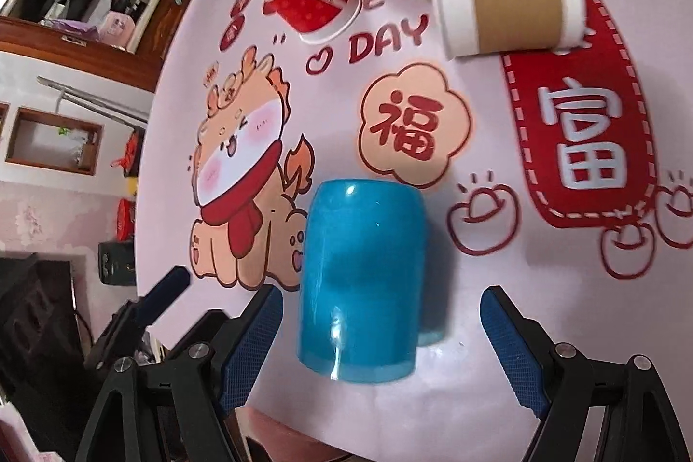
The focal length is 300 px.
How wide is the blue cup at column 364, row 284, so I know how far to open the claw?
1) 6.3 cm 2) 3.2 cm

1

For the log: distance between the blue cup at column 364, row 284 and the bench at column 537, row 308?
1) 10.1 cm 2) 5.1 cm 3) 2.5 cm 4) 20.3 cm

1

